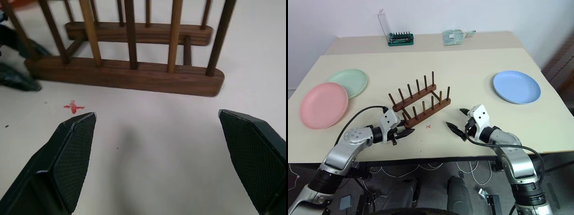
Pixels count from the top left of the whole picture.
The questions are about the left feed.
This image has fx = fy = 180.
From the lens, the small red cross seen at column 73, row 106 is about 18cm away.
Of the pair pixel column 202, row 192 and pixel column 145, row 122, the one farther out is pixel column 145, row 122.
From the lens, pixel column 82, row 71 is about 19cm away.
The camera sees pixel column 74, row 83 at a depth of 21cm.
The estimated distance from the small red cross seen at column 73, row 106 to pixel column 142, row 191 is 11cm.
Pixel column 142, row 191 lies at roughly 12cm from the camera.
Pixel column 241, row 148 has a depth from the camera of 8cm.
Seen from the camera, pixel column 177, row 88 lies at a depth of 18cm.
